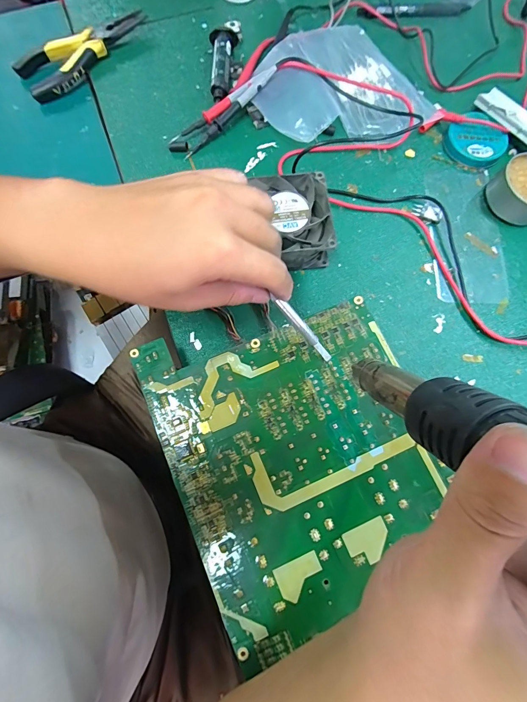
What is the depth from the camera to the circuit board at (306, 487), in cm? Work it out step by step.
Edge pixels: (150, 341), (268, 667)
Actual size across the view: about 25.0 cm
Size in pixels = sqrt((268 - 150)^2 + (667 - 341)^2) = 347 px
Focal length: about 330 px
Depth = focal length * actual size / size in pixels = 330 * 25.0 / 347 = 23.8 cm
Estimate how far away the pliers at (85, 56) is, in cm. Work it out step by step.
Edge pixels: (30, 89), (145, 14)
Actual size across the view: about 15.6 cm
Size in pixels = sqrt((145 - 30)^2 + (89 - 14)^2) = 137 px
Depth = focal length * actual size / size in pixels = 330 * 15.6 / 137 = 37.6 cm
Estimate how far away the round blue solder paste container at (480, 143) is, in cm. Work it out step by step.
Edge pixels: (450, 124), (496, 161)
Actual size across the view: about 6.5 cm
Size in pixels = sqrt((496 - 450)^2 + (161 - 124)^2) = 59 px
Depth = focal length * actual size / size in pixels = 330 * 6.5 / 59 = 36.4 cm
